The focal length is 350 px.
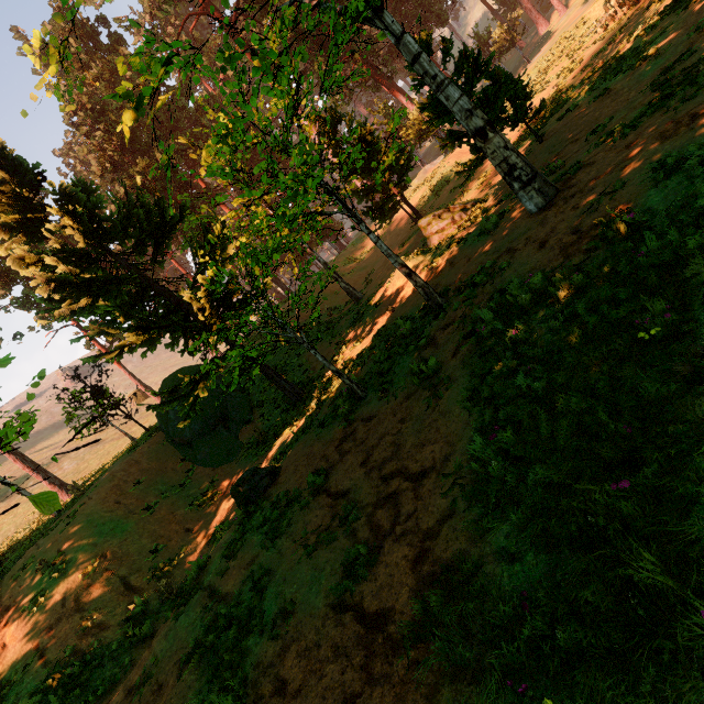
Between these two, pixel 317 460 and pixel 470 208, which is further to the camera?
pixel 470 208

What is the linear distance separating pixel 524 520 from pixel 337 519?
3869 mm

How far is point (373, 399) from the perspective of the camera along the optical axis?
9258 mm

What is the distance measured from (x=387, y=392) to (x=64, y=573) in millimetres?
12503

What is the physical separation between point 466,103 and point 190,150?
38788 millimetres

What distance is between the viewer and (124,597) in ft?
35.1

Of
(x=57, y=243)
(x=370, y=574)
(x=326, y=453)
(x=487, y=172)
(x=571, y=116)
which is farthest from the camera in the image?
(x=487, y=172)

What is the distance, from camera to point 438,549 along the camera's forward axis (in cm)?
433

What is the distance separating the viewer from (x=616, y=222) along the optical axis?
225 inches

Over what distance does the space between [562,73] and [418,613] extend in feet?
94.7

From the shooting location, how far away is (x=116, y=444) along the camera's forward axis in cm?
3666

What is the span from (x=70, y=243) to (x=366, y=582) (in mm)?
45220

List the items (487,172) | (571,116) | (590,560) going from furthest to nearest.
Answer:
1. (487,172)
2. (571,116)
3. (590,560)

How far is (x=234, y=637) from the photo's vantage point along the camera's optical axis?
18.9ft

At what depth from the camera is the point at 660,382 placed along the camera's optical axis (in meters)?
3.42

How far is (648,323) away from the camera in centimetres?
393

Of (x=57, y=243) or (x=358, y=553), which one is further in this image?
(x=57, y=243)

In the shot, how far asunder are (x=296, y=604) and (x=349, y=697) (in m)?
2.05

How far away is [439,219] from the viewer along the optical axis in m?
16.3

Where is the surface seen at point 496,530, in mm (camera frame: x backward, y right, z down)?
(-3711, 1525, 1884)

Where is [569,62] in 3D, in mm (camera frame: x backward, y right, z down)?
(-21812, 13462, -17961)

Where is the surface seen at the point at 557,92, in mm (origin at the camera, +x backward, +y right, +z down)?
(-18875, 11001, -13891)
